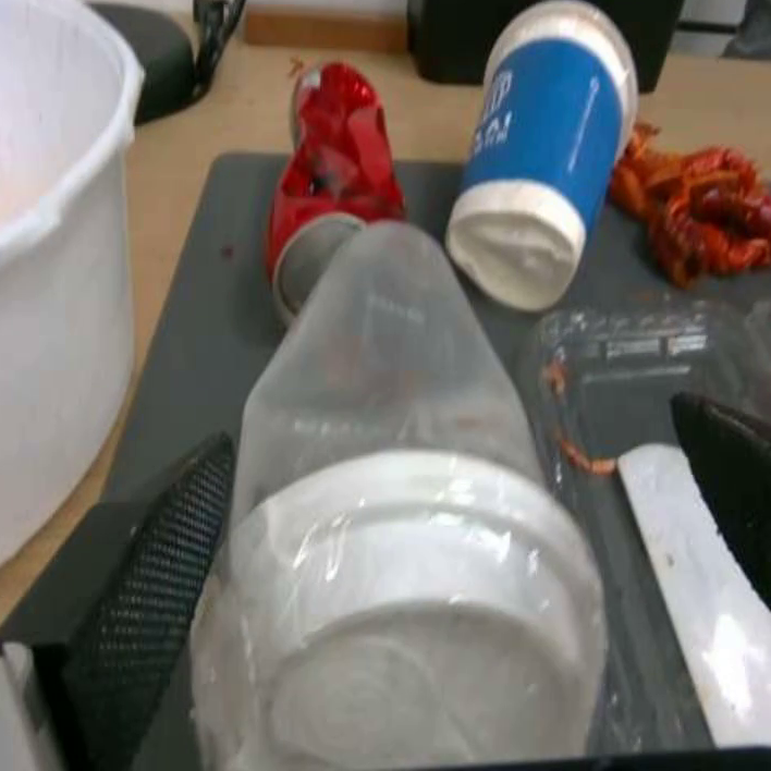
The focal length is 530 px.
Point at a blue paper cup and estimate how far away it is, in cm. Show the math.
Position in the image: (542, 149)
Edge pixels: (474, 136), (613, 170)
Size in pixels = √((613 − 474)² + (170 − 136)²) = 143 px
Real size ≈ 7.4 cm
Distance from the camera = focal length × real size ÷ size in pixels = 530 × 7.4 ÷ 143 = 27.4 cm
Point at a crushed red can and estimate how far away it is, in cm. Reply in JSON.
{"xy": [335, 173], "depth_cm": 24.6}
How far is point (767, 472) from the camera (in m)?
0.091
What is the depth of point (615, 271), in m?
0.307
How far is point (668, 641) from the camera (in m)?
0.175
